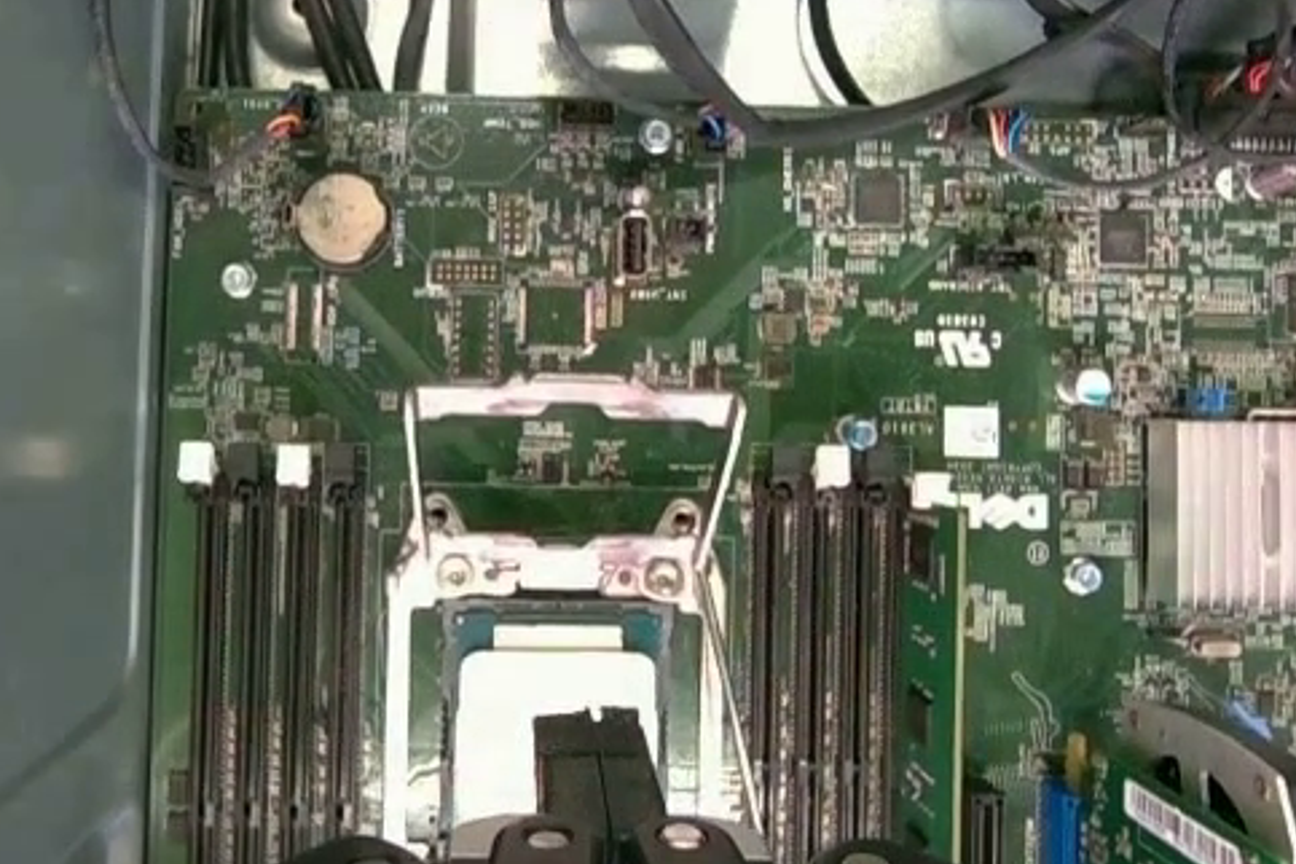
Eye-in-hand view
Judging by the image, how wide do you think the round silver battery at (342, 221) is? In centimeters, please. 2
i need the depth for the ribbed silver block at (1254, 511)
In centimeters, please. 23
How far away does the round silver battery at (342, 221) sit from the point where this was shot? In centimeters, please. 24
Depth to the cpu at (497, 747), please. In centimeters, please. 23
